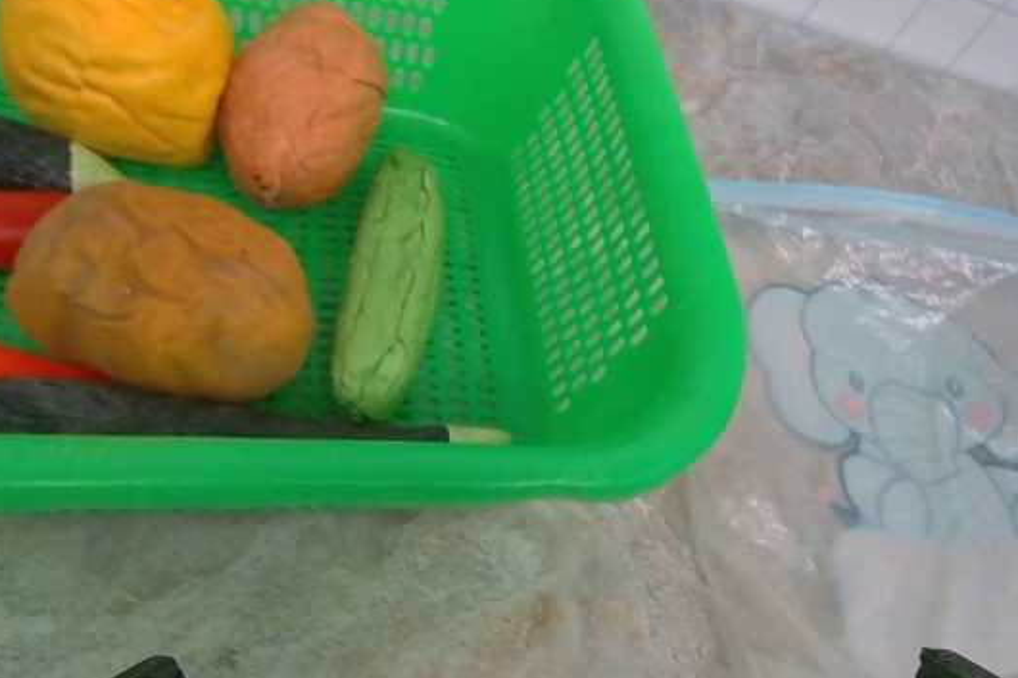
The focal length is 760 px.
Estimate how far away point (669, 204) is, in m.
0.24
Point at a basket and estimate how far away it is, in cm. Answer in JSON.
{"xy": [638, 356], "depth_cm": 24.5}
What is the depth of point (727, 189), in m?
0.41
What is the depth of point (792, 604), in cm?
30.0
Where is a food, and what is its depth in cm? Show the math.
Pixel: (158, 289)
Opposite edges: (14, 259), (314, 319)
Apparent span = sqrt((314 - 14)**2 + (319 - 259)**2) = 306 px
Physical span ~ 8.5 cm
Depth = focal length * physical span / apparent span = 760 * 8.5 / 306 = 21.1 cm
